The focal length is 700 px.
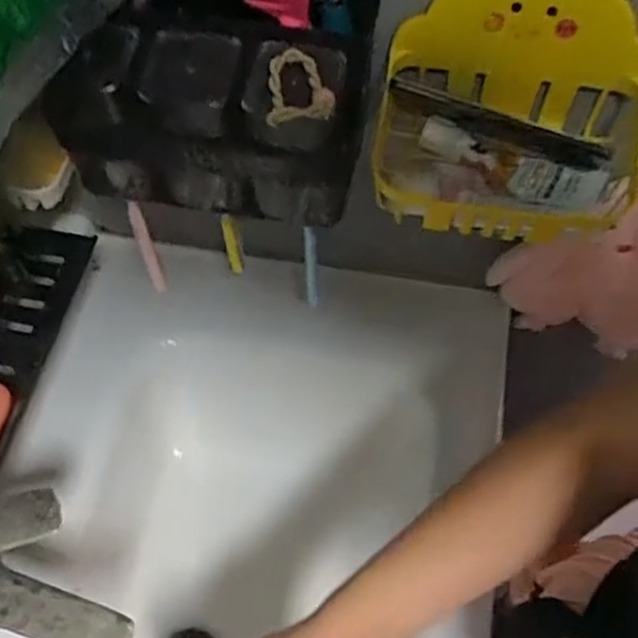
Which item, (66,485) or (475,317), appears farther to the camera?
(475,317)

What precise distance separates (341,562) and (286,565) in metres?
0.061

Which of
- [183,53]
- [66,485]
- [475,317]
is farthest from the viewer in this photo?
[475,317]

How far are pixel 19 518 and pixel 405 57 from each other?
438mm

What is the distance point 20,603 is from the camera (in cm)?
46.0

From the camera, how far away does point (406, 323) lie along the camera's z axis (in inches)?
30.17

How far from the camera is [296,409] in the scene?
773 mm

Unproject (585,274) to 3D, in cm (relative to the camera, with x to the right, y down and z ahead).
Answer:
(26.6, -4.3, 70.3)

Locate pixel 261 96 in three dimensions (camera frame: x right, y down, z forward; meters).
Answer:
(-0.037, -0.141, 0.460)

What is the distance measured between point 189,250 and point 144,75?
0.323m

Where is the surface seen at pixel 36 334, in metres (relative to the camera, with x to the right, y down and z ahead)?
(-0.238, 0.014, 0.589)

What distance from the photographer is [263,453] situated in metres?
0.772

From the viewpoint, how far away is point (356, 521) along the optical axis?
767mm

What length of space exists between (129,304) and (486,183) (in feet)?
1.268

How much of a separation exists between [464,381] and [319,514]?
0.218 m

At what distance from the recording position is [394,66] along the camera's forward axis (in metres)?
0.559

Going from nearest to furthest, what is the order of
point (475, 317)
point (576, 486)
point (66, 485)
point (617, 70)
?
1. point (576, 486)
2. point (617, 70)
3. point (66, 485)
4. point (475, 317)

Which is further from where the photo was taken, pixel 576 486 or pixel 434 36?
pixel 434 36

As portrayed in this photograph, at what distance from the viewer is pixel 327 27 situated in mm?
501

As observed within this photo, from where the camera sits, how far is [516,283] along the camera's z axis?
2.385ft

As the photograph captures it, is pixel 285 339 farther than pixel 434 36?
Yes

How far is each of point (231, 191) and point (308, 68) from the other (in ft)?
0.368

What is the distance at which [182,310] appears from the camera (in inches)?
29.47
